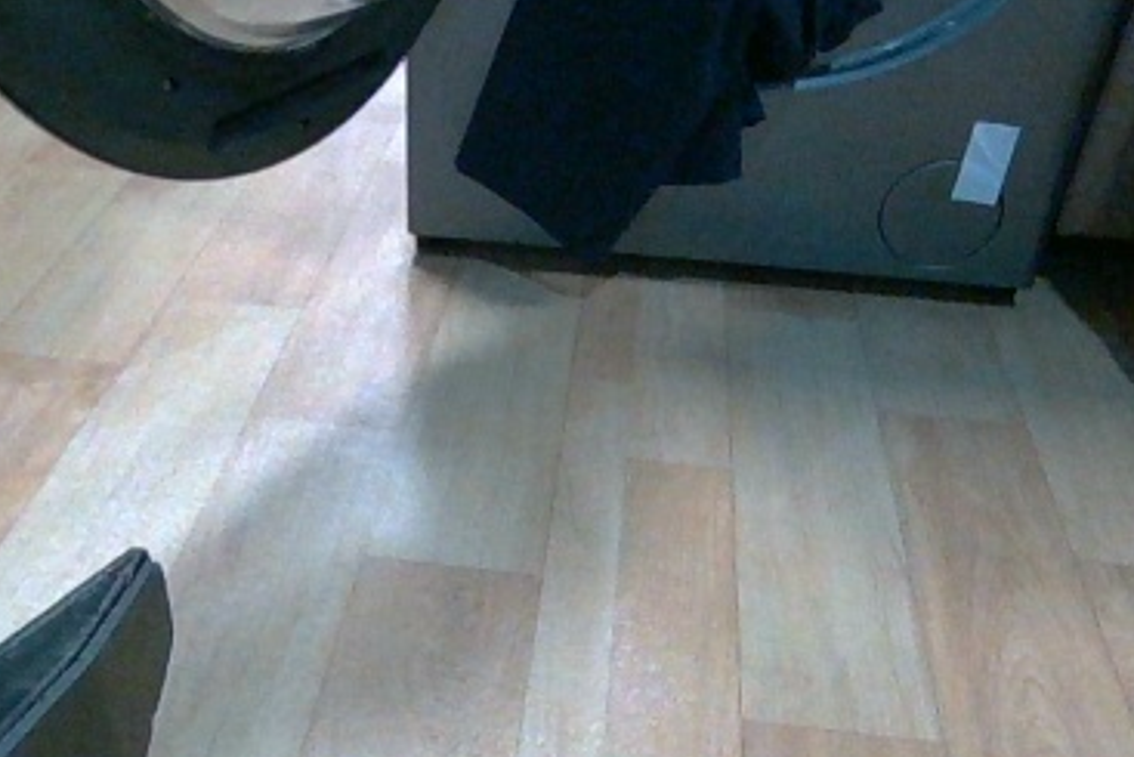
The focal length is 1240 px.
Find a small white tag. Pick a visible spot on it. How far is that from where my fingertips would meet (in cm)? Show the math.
Where the fingertips would meet: at (667, 600), depth ~ 10.2 cm
Small white tag: at (987, 165), depth ~ 110.2 cm
Forward = object depth - fingertip depth = 110.2 - 10.2 = 100.0 cm
Right of the fingertips ~ 38.8 cm
Down from the fingertips ~ -20.8 cm
Total distance = sqrt(forward**2 + right**2 + down**2) = sqrt(100.0**2 + 38.8**2 + (-20.8)**2) = 109.3 cm
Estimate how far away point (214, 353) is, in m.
1.07
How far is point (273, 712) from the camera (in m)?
0.75
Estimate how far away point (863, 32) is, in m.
1.05
